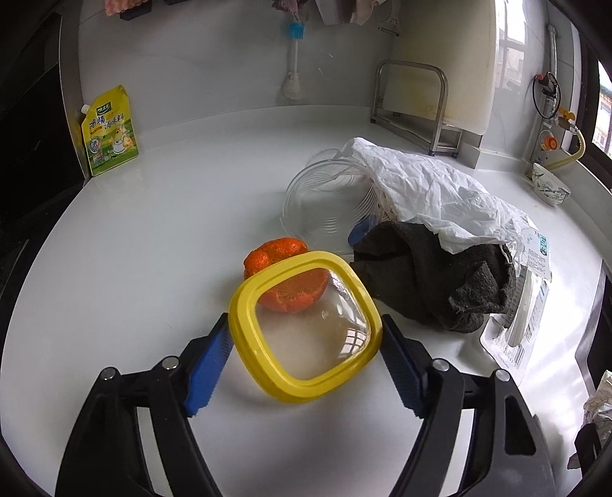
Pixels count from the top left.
Input: what is distance of the point at (233, 239) to the camera
Output: Estimated at 180 mm.
Input: Estimate the camera's range to the point at (222, 340).
Output: 94 mm or so.
Input: More than 200 mm between the camera and the point at (484, 221)?
Output: No
Input: Which has the larger depth value, the point at (203, 259) or the point at (476, 255)?
Output: the point at (203, 259)
Input: How far do you reckon the point at (222, 340) is from the point at (484, 221)?
Output: That's roughly 153 mm.
Input: What's the depth of the point at (501, 324) in this frame?
Output: Around 109 mm.
